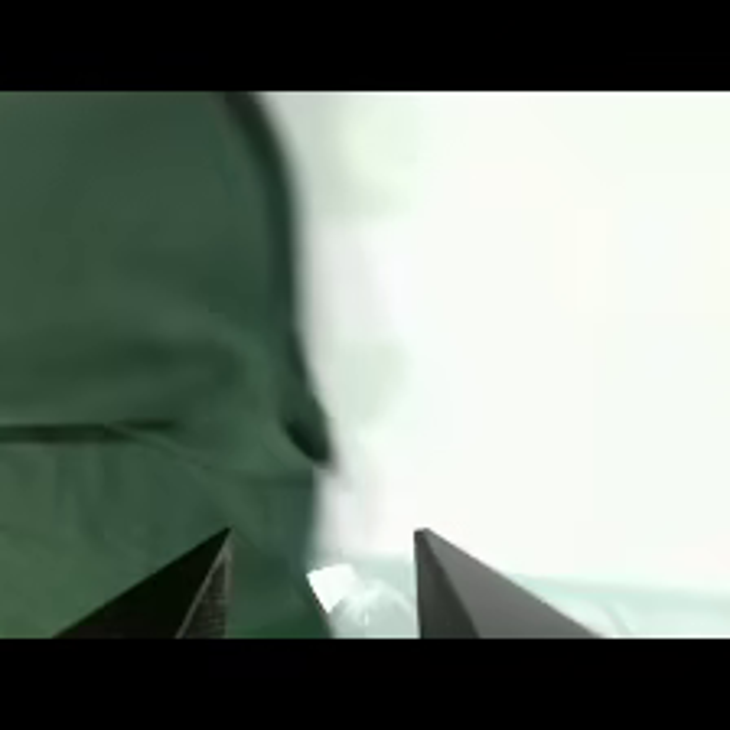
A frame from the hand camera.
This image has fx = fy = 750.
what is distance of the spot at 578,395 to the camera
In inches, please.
Around 8.8 inches.
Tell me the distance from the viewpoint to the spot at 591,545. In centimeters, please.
24.4 centimeters from the camera.
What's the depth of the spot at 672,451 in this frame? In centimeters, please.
I'd say 21.8 centimeters.
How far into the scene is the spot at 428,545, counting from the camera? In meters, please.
Roughly 0.181 meters from the viewpoint.
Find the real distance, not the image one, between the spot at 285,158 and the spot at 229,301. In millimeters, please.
Looks like 55 millimeters.
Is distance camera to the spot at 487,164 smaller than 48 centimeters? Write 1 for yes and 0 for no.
1
